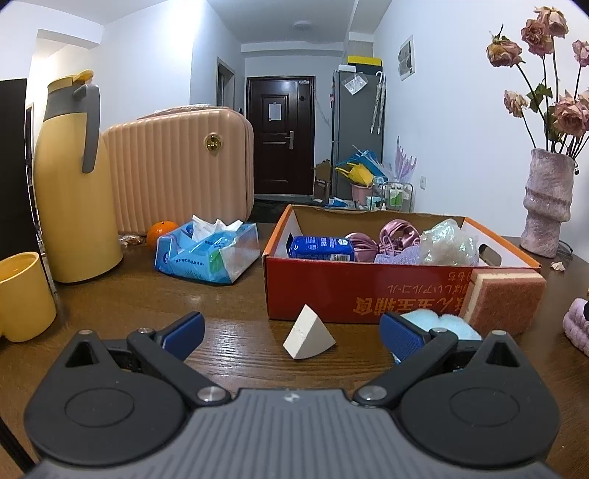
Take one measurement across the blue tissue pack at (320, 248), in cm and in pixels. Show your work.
Actual size: about 7.4 cm
Edge pixels: (288, 247), (354, 250)
Size in the image = sqrt((354 - 288)^2 + (250 - 247)^2) = 66 px
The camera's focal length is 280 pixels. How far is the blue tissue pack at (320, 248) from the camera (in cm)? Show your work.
Depth = focal length * actual size / size in the image = 280 * 7.4 / 66 = 31.4 cm
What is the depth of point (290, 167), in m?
4.53
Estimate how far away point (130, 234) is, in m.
0.48
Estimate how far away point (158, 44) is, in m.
2.02
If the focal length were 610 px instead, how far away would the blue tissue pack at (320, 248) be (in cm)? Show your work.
Depth = focal length * actual size / size in the image = 610 * 7.4 / 66 = 68.4 cm
